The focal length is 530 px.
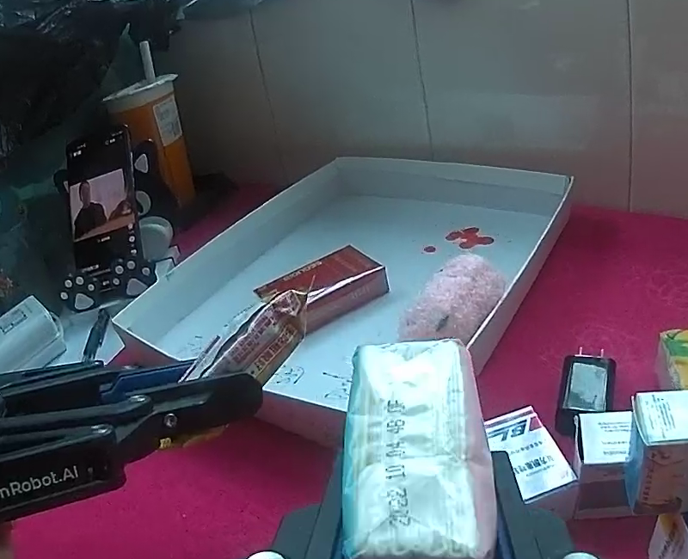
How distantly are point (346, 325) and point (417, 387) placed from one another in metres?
0.268

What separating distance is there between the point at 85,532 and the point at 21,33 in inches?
16.03

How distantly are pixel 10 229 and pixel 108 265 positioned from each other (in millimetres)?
139

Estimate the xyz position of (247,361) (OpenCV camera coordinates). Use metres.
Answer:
(-0.038, 0.031, 0.200)

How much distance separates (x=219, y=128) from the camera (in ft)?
2.161

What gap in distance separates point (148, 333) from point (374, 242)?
0.207 meters

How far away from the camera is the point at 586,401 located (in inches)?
9.40

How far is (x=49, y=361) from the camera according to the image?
413 millimetres

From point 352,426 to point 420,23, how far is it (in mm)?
457

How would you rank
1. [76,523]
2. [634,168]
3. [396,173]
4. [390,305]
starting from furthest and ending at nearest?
1. [396,173]
2. [634,168]
3. [390,305]
4. [76,523]

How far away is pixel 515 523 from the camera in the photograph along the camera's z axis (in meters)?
0.083

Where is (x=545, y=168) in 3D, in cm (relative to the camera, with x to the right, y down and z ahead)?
(18.7, -10.8, 46.9)

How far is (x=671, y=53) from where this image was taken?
351mm

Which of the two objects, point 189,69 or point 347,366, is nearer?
point 347,366

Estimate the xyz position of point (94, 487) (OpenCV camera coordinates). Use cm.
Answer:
(-7.6, 5.8, 13.6)

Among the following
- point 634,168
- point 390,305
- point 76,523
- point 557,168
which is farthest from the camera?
point 557,168

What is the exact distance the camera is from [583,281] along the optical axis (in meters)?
0.359

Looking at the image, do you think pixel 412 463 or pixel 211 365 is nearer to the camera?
pixel 412 463

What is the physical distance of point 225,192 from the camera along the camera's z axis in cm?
62.9

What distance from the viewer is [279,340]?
20.5cm

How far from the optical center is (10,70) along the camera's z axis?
15.50 inches

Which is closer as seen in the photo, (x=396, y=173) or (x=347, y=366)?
(x=347, y=366)

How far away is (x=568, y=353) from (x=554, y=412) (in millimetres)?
51
